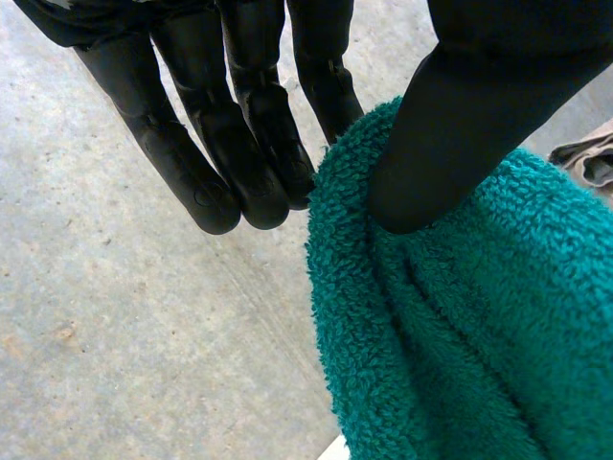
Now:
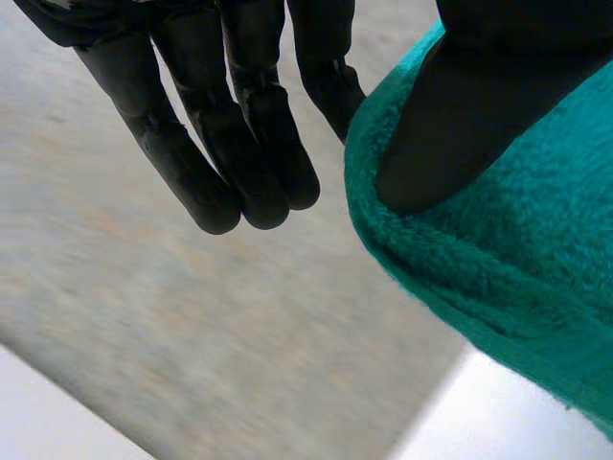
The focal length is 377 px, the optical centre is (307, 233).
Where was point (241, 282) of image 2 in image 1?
[56, 373]
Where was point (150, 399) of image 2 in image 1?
out of view
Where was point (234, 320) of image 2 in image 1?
[29, 418]
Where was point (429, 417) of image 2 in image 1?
out of view
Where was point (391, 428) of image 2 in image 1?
out of view
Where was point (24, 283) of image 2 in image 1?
out of view
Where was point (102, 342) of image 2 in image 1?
out of view
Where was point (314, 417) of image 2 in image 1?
out of view
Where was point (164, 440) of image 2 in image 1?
out of view
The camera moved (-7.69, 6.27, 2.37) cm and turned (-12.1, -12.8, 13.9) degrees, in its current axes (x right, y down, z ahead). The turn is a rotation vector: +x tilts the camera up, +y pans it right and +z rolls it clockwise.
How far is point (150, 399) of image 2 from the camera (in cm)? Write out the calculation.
Match in image 1: out of view, so can't triangulate
Depth by eye ≈ 55.8 cm
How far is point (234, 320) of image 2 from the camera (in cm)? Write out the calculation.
Match in image 1: (29, 418)
Lens distortion: small
With the camera's turn undone = (29, 418) rotated by (12.1, 12.8, -13.9) degrees = (190, 354)
Shift in x = 190 − 234 = -44 px
Pixels from centre = 190 − 307 = -117 px
Depth = (focal length × move right − pixels from centre × move ahead) ÷ shift = (377 × (-7.69) − (-117) × 2.37) ÷ (-44) = (-2899.13 − (-277.29)) ÷ (-44) = -2621.84 ÷ (-44) = 59.6 cm
